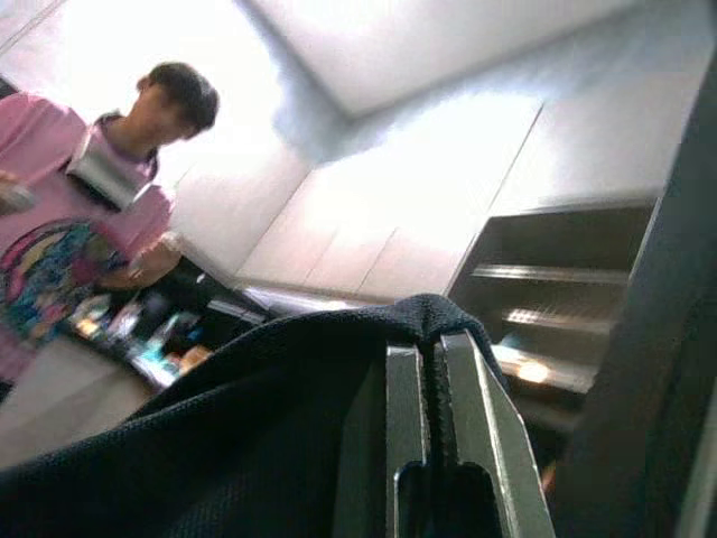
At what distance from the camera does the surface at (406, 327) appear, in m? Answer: About 0.096 meters from the camera.
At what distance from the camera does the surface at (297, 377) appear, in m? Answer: About 0.104 meters from the camera.
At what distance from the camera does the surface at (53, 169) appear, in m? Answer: About 0.951 meters from the camera.
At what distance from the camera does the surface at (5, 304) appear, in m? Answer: About 0.969 meters from the camera.
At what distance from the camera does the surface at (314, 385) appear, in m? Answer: About 0.104 meters from the camera.
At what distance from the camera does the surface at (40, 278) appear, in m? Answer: About 1.001 meters from the camera.
